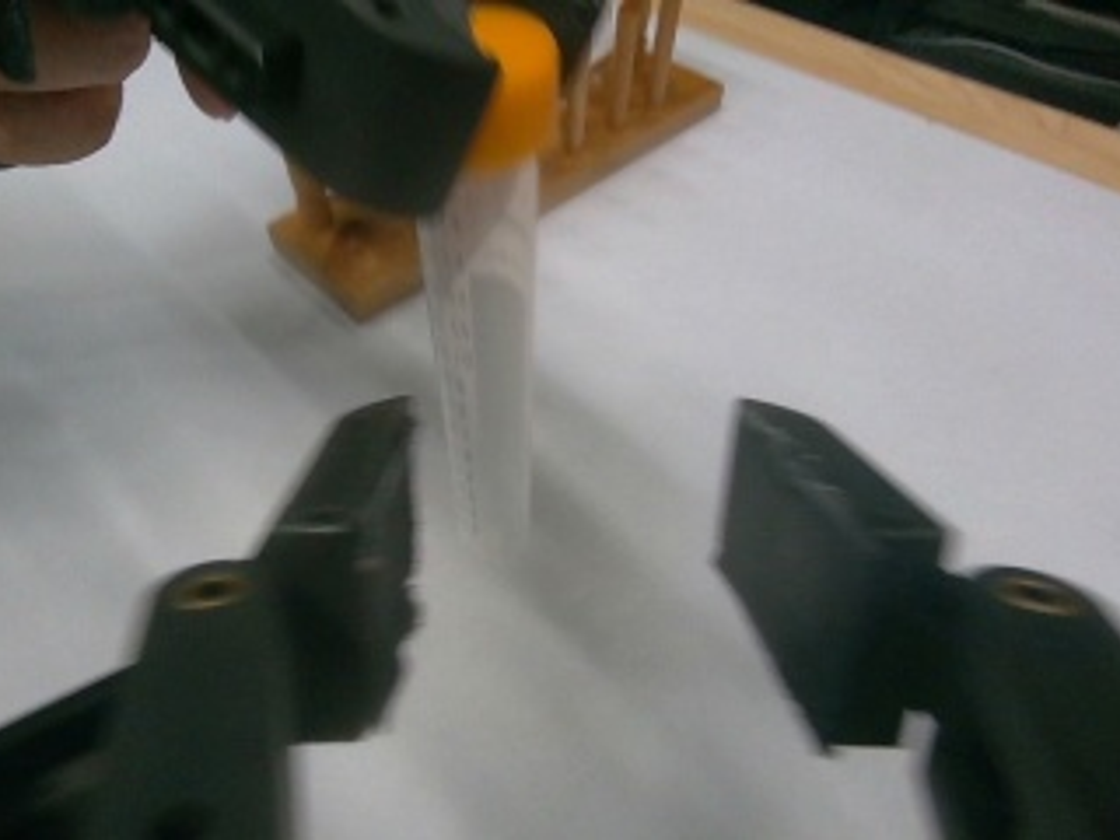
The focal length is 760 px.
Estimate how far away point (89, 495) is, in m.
0.264
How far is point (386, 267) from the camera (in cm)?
31.3
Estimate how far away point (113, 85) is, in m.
0.155
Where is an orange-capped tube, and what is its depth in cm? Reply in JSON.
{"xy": [477, 253], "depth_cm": 10.6}
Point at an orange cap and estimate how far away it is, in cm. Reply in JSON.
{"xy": [516, 40], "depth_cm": 8.9}
